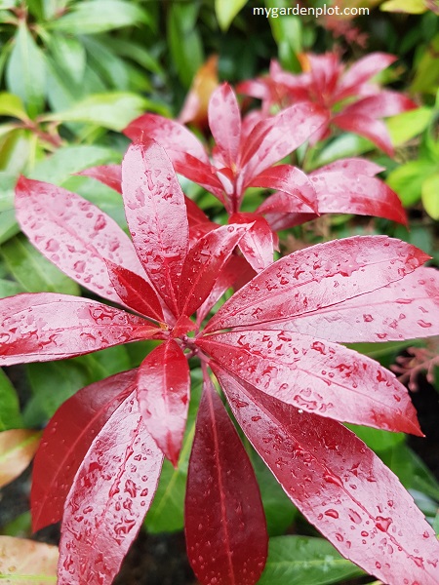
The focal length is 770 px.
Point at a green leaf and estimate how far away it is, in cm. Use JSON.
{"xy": [175, 480], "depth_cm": 30.1}
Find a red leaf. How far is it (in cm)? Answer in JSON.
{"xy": [319, 279], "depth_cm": 22.8}
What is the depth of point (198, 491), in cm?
24.3
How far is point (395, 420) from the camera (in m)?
0.214
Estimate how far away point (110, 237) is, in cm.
25.5
